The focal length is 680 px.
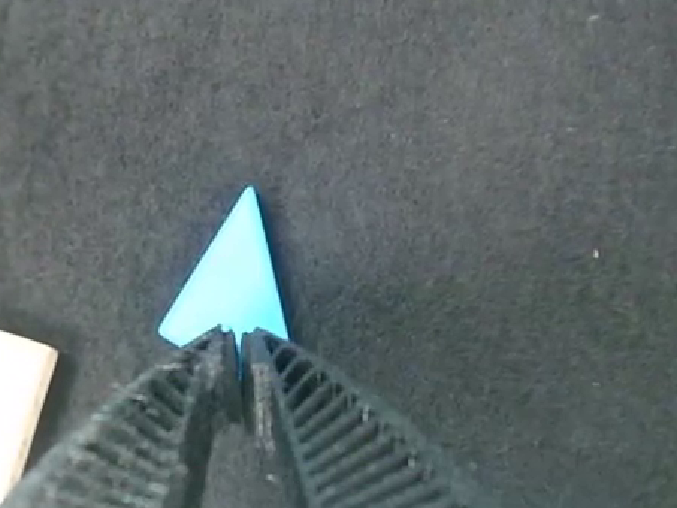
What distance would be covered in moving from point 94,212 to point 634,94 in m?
0.12

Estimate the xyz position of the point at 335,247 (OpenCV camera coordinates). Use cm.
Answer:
(-0.1, -0.1, 14.6)

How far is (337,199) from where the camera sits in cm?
14.6

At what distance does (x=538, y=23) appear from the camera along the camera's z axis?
152 mm

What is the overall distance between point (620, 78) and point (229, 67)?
3.39 inches

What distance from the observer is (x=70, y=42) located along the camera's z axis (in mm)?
139

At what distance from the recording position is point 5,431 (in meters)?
0.14

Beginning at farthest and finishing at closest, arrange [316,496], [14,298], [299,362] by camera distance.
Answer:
1. [14,298]
2. [299,362]
3. [316,496]

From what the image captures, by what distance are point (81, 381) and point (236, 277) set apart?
0.130 feet

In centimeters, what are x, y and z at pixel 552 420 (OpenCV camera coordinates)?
(4.7, 3.7, 15.3)

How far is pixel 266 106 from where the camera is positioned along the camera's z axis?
0.14 metres

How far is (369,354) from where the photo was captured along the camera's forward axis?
14.7 centimetres

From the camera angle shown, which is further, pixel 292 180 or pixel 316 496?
pixel 292 180

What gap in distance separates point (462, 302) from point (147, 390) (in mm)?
74

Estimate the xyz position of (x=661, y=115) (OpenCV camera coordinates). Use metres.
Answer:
(0.071, -0.031, 0.156)

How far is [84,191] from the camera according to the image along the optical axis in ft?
0.46

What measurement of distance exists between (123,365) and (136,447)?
0.05 metres

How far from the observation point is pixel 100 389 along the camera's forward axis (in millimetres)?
140

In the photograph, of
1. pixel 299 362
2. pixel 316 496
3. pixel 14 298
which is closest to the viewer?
pixel 316 496

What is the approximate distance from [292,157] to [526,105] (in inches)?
2.08

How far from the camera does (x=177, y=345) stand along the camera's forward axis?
0.465ft

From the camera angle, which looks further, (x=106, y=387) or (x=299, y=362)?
(x=106, y=387)

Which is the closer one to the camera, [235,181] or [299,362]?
[299,362]
